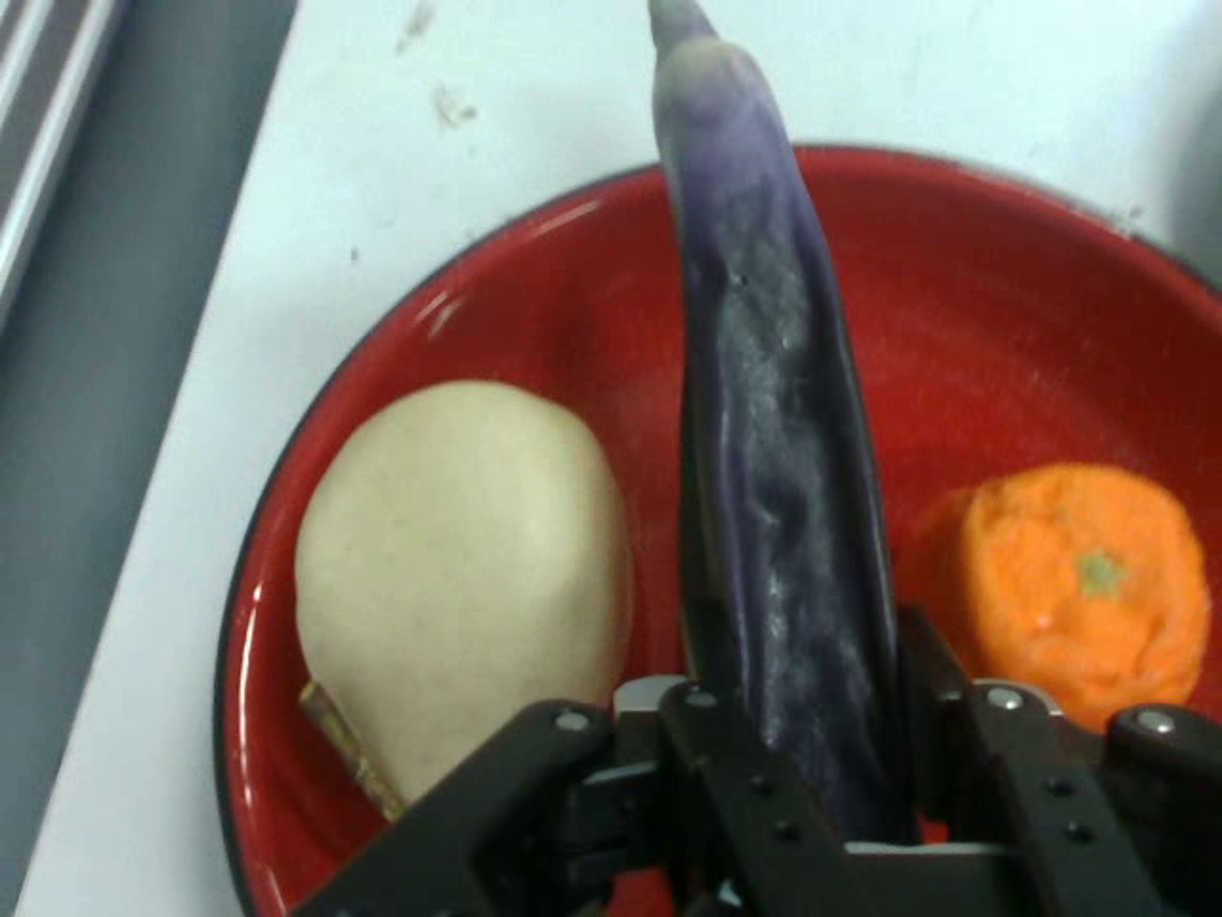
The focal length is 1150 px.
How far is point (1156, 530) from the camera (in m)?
0.22
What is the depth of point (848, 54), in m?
0.34
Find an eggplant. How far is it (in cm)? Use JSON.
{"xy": [791, 631], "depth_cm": 16.1}
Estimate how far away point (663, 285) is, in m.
0.30
